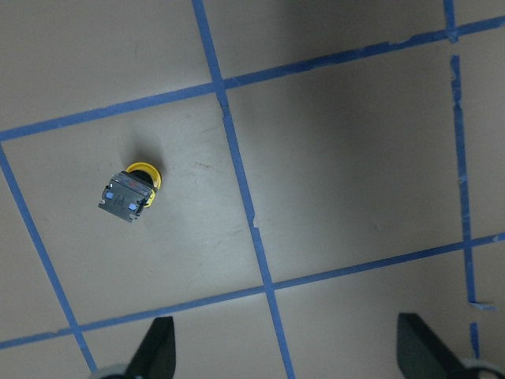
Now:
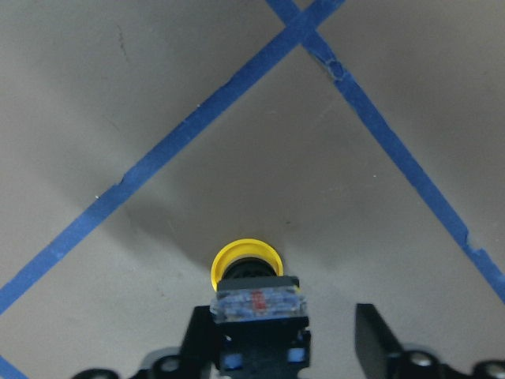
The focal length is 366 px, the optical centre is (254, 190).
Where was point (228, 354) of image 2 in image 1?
moved
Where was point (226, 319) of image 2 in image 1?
moved
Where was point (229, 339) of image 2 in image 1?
moved
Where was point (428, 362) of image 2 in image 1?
on the gripper
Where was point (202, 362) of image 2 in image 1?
on the gripper
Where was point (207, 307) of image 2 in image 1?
on the gripper
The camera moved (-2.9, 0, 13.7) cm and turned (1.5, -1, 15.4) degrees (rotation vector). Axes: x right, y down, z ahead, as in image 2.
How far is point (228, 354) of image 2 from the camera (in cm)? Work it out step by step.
Match in image 1: it moved, so can't triangulate
Depth by eye ≈ 12.6 cm
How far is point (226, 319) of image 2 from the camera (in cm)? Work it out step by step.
Match in image 1: it moved, so can't triangulate
Depth by eye ≈ 12.5 cm
